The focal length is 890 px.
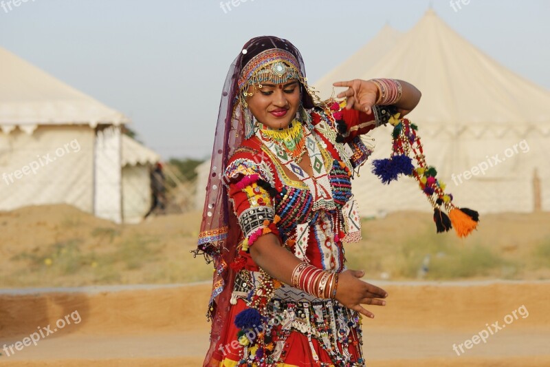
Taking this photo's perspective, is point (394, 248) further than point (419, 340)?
Yes

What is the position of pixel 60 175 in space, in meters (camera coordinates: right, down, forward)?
(-4.45, -0.17, 18.53)

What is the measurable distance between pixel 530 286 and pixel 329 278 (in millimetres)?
6524

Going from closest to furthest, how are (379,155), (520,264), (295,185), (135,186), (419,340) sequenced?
1. (295,185)
2. (419,340)
3. (520,264)
4. (379,155)
5. (135,186)

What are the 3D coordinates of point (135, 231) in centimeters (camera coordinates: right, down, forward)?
(-260, 88, 1662)

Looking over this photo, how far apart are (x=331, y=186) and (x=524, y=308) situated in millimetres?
6102

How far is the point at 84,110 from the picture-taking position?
18469mm

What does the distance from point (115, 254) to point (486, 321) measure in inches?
299

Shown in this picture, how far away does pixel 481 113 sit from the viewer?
2062cm

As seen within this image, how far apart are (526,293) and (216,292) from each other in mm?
6083

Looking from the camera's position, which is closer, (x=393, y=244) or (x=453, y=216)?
(x=453, y=216)

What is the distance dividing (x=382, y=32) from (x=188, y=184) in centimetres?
829

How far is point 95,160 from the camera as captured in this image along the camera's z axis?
1888 centimetres

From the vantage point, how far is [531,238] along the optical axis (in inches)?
616

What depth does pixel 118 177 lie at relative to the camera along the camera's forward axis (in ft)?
61.5

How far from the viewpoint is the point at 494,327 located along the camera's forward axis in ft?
28.6

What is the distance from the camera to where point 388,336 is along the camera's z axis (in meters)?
8.39

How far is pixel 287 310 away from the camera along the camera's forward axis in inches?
132

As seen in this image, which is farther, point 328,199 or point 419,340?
point 419,340

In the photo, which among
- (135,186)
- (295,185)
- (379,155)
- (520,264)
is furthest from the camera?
(135,186)

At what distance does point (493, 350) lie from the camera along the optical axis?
24.8 ft

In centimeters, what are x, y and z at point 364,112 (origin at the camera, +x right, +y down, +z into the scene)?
(35, -27, 344)

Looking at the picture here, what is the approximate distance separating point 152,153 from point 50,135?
5.34 meters
